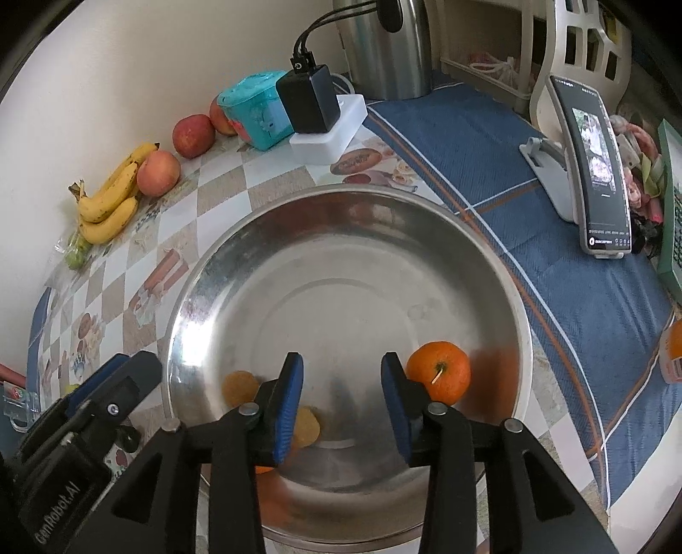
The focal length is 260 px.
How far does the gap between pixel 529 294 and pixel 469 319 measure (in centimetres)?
5.5

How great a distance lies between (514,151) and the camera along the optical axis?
20.3 cm

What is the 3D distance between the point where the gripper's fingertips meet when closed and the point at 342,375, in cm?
3.3

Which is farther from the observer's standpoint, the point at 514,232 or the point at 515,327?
the point at 514,232

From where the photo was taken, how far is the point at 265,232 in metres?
0.191

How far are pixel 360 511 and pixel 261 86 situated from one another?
14.75 inches

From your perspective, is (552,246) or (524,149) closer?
(552,246)

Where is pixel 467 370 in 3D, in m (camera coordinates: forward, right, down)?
(0.119, 0.066, 0.040)

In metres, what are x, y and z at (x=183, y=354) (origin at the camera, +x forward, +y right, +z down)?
(0.163, -0.114, 0.045)

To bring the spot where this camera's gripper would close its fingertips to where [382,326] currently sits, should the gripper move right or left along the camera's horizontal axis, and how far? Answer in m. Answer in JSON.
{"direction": "right", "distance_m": 0.027}

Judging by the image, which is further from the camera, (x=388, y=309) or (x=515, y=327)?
(x=388, y=309)

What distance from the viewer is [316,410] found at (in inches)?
6.00

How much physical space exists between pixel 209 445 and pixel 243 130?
0.321m

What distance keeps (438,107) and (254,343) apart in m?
0.344

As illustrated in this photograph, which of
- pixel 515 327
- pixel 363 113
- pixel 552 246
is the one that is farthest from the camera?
pixel 363 113

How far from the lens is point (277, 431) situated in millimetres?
72

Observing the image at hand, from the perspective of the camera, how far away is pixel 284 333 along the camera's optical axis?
7.01 inches

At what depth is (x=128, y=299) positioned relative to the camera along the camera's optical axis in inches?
9.29

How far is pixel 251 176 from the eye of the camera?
0.857 feet

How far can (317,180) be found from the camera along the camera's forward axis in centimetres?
23.4

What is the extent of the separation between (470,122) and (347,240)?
22.6cm

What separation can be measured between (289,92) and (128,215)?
12.39 inches

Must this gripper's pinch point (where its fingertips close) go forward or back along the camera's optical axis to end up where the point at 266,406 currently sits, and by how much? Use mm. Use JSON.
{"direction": "back", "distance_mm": 47}

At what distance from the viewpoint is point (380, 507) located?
0.360 ft

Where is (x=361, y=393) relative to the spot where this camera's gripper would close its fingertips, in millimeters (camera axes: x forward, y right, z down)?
(22, 12, 25)

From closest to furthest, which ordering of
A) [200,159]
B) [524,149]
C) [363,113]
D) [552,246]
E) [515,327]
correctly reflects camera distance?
[515,327], [552,246], [524,149], [363,113], [200,159]

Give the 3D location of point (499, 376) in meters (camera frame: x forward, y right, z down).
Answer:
(0.119, 0.088, 0.046)
